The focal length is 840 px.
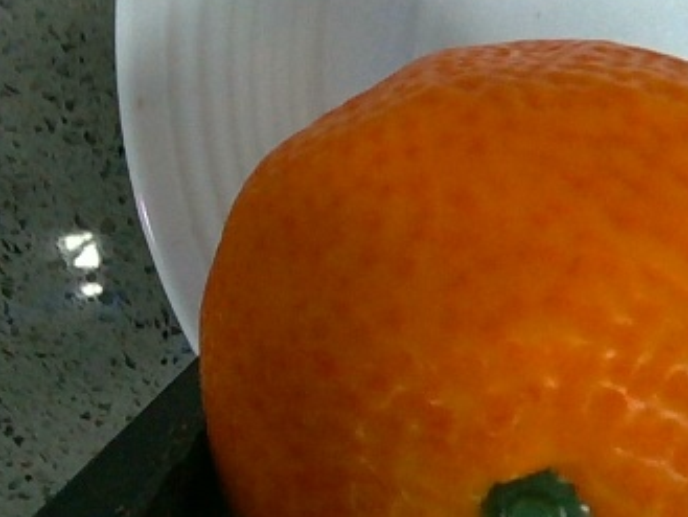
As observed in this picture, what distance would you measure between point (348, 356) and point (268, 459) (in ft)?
0.04

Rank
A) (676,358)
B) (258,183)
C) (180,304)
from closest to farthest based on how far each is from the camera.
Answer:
(676,358), (258,183), (180,304)

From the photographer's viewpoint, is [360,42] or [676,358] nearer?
[676,358]

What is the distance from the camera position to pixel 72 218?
0.16m

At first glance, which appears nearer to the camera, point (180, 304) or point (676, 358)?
point (676, 358)

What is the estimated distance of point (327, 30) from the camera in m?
0.14

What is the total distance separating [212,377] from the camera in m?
0.08

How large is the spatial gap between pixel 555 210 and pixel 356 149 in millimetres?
19

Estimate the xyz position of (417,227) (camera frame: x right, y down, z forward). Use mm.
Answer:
(6, -3, 66)

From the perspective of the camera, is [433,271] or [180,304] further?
[180,304]

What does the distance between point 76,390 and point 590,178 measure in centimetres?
13.3

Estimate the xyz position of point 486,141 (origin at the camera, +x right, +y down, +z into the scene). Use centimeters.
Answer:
(1.2, -1.0, 6.8)

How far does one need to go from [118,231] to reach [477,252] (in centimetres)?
11.3

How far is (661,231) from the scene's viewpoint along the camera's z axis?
0.205ft

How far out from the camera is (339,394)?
0.07 metres

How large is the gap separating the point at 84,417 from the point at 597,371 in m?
0.14

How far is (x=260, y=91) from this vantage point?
13.8 cm

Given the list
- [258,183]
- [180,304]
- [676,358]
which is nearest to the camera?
[676,358]

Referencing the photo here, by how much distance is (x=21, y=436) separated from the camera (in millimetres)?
173

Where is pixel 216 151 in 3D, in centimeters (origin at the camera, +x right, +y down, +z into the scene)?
(-2.0, -1.7, 13.8)

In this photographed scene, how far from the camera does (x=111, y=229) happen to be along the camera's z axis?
6.43 inches

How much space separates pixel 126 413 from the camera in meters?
0.17
